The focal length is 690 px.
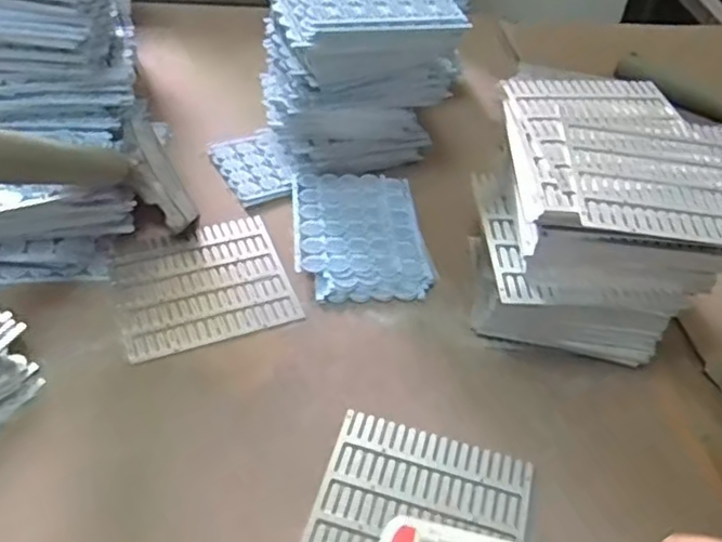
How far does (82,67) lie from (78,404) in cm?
24.2

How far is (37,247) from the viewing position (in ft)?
1.527

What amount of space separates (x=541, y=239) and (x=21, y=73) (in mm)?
382

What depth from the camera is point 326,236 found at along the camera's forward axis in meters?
0.490

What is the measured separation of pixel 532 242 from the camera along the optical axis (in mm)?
378

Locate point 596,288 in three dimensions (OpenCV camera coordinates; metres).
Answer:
(0.135, 0.010, 0.388)

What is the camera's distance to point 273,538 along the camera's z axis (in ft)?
1.159

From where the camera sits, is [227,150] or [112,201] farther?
[227,150]

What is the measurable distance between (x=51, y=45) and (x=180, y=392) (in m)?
0.262

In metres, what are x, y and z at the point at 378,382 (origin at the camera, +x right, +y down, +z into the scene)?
(0.011, 0.067, 0.418)

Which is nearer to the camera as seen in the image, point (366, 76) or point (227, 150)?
point (366, 76)

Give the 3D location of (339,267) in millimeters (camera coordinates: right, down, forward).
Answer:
(-15, -2, 471)

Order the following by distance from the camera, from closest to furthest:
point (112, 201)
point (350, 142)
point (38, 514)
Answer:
point (38, 514), point (112, 201), point (350, 142)

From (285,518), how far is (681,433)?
241 mm

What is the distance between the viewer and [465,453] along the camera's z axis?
0.392 m

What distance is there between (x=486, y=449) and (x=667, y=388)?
0.132m

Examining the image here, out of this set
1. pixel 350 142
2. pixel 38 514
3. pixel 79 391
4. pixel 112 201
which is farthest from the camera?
pixel 350 142

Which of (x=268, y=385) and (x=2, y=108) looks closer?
(x=268, y=385)

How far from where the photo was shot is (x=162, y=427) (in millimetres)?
390

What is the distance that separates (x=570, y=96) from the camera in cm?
43.6

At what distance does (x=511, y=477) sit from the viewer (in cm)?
38.4

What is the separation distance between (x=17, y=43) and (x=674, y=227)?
1.454 feet

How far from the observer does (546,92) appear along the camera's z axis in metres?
0.436
